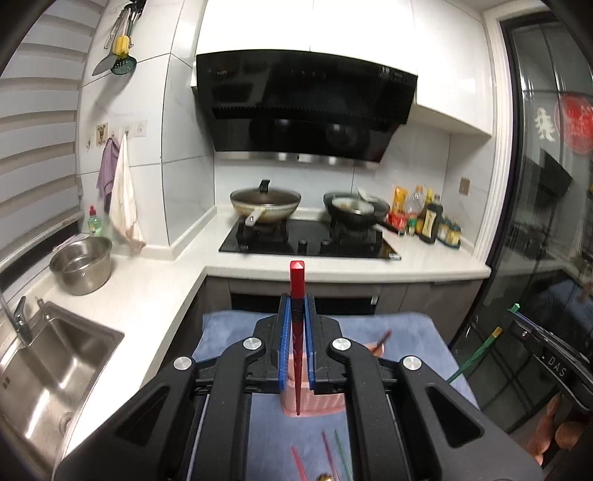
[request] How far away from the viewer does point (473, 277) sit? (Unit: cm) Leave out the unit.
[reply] 85.2
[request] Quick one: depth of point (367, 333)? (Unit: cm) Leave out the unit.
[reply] 58.9
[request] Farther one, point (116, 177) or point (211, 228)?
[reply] point (211, 228)
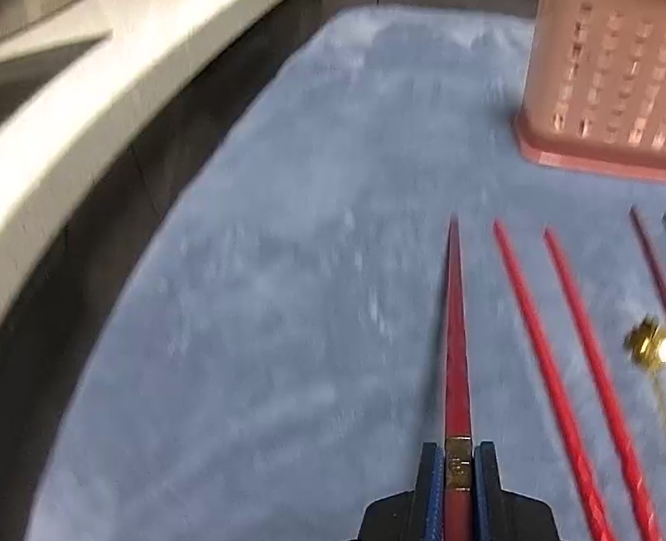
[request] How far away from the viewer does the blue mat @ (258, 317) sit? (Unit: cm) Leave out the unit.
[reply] 27.2
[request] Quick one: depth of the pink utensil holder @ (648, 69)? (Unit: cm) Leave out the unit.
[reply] 26.0
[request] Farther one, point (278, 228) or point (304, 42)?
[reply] point (304, 42)
